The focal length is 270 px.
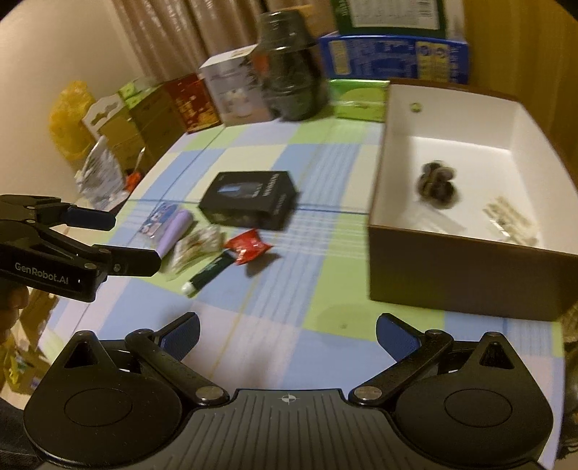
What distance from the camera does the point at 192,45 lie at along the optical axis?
4.051 ft

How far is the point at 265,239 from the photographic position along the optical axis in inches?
14.71

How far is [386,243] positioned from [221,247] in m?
0.253

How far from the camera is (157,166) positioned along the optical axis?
2.022ft

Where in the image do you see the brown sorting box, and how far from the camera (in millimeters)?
(466, 275), 190 millimeters

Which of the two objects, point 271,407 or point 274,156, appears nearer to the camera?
point 271,407

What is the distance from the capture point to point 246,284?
333 millimetres

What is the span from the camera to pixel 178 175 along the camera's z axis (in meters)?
0.556

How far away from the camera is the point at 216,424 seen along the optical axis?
4.7 cm

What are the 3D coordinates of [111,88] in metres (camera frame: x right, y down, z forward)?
(-1.274, -1.172, 1.383)

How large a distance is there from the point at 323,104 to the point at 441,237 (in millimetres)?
529

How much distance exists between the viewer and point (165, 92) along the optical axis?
1.202 meters

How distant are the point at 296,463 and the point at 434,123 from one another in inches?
20.29

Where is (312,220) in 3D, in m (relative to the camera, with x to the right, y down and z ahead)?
(0.035, -0.042, 0.375)

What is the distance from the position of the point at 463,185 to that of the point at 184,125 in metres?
0.682

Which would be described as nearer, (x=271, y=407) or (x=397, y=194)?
(x=271, y=407)

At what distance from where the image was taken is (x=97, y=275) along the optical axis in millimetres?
113

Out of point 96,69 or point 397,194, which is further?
point 96,69
